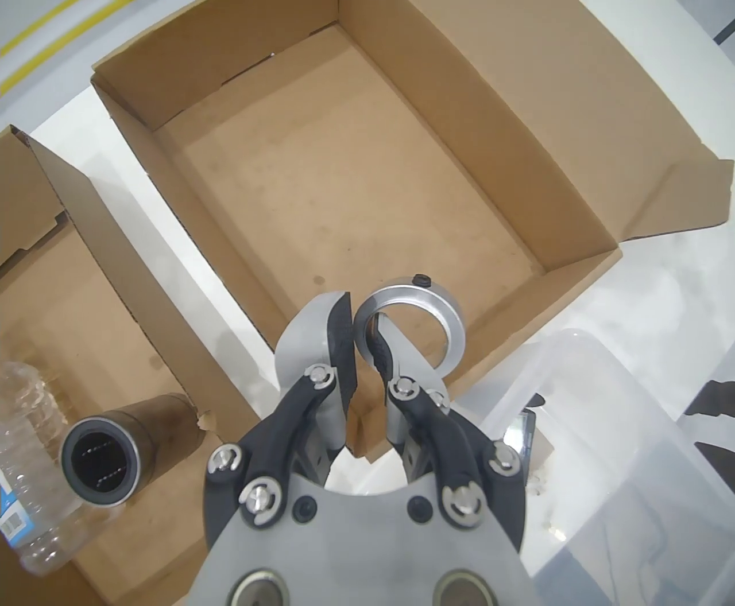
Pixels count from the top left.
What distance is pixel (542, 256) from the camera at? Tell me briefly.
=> Looking through the camera, pixel (542, 256) is about 22.3 centimetres away.
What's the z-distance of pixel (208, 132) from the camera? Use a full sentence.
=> Relative to the camera, pixel (208, 132) sits at a depth of 22.9 centimetres.
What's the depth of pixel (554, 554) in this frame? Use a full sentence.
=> The estimated depth of pixel (554, 554) from the camera is 21.1 centimetres.
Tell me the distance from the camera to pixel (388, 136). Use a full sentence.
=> The distance from the camera to pixel (388, 136) comes out to 23.6 centimetres.
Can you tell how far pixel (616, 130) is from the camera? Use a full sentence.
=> In this image, the depth of pixel (616, 130) is roughly 20.2 centimetres.
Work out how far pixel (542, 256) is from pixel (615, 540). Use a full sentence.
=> The vector from pixel (542, 256) to pixel (615, 540) has a length of 24.1 centimetres.
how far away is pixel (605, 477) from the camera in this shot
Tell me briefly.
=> Looking through the camera, pixel (605, 477) is about 21.9 centimetres away.
